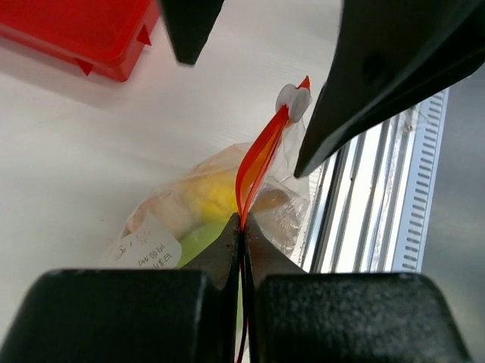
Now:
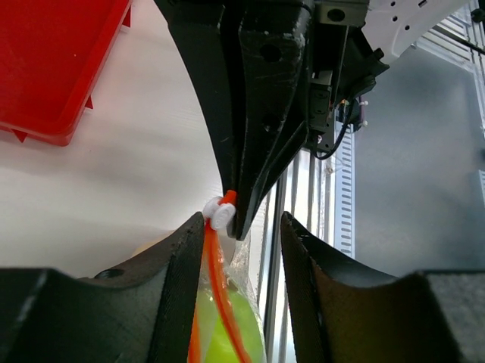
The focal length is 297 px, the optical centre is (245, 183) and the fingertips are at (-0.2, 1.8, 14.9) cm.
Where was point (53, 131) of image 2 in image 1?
[108, 59]
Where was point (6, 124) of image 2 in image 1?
[66, 51]
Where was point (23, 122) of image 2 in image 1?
[80, 49]
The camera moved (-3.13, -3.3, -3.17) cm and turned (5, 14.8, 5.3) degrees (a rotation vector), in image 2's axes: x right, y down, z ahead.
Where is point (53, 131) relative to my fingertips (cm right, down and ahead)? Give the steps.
Match in image 1: (108, 59)
Lens distortion: small
Corrected for the turn = (108, 59) rotated by (-5, -14.8, -5.3) degrees = (-5, 88)
Shift in x = -5 - 53 = -58 px
Pixels from centre = -5 - 245 = -250 px
Depth = (focal length × move right - pixels from centre × move ahead) / shift = (297 × (-3.13) - (-250) × (-3.17)) / (-58) = (-929.61 - 792.5) / (-58) = -1722.11 / (-58) = 29.7 cm
Right of the camera ≈ -19.4 cm
Down from the camera ≈ -5.3 cm
Offset = (right, down, depth) - fingertips = (-19.4, -5.3, 29.7) - (-0.2, 1.8, 14.9) = (-19.2, -7.1, 14.8) cm
Between the fingers? no
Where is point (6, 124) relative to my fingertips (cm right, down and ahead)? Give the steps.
Match in image 1: (66, 51)
Lens distortion: small
Corrected for the turn = (66, 51) rotated by (-5, -14.8, -5.3) degrees = (-65, 79)
Shift in x = -65 - 6 = -71 px
Pixels from centre = -65 - 245 = -310 px
Depth = (focal length × move right - pixels from centre × move ahead) / shift = (297 × (-3.13) - (-310) × (-3.17)) / (-71) = (-929.61 - 982.7) / (-71) = -1912.31 / (-71) = 26.9 cm
Right of the camera ≈ -21.9 cm
Down from the camera ≈ -5.5 cm
Offset = (right, down, depth) - fingertips = (-21.9, -5.5, 26.9) - (-0.2, 1.8, 14.9) = (-21.7, -7.3, 12.0) cm
Between the fingers? no
